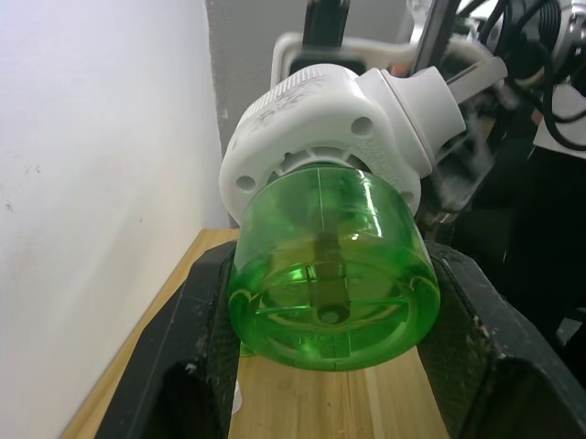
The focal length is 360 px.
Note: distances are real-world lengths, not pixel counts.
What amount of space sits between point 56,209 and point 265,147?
23.7cm

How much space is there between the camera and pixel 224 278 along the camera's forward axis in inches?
2.88

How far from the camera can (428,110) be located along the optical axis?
0.327 feet

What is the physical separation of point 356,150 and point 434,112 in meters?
0.026

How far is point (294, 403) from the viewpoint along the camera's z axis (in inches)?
10.69

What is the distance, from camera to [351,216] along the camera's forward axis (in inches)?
2.75

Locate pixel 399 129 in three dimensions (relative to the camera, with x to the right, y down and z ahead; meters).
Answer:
(0.029, -0.023, 0.097)

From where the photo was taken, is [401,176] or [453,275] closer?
[453,275]

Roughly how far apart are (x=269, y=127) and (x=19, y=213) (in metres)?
0.221

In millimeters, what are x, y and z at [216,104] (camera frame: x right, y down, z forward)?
(-137, -203, 659)

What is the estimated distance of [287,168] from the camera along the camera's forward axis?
0.099 metres

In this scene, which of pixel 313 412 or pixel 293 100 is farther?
pixel 313 412

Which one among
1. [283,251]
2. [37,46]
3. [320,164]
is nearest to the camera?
[283,251]

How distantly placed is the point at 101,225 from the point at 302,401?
0.741 ft

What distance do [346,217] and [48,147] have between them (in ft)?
0.881

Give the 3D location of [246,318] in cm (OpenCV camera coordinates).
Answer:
(-0.9, 2.0, 7.1)

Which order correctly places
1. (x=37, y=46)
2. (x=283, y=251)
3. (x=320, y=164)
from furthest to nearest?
(x=37, y=46)
(x=320, y=164)
(x=283, y=251)

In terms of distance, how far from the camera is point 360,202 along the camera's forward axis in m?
0.074

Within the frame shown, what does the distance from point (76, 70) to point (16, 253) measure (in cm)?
15.4

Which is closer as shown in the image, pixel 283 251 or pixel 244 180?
pixel 283 251

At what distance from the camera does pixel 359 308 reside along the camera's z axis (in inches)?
2.80

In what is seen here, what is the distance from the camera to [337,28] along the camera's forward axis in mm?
158

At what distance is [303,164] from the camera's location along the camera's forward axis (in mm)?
97
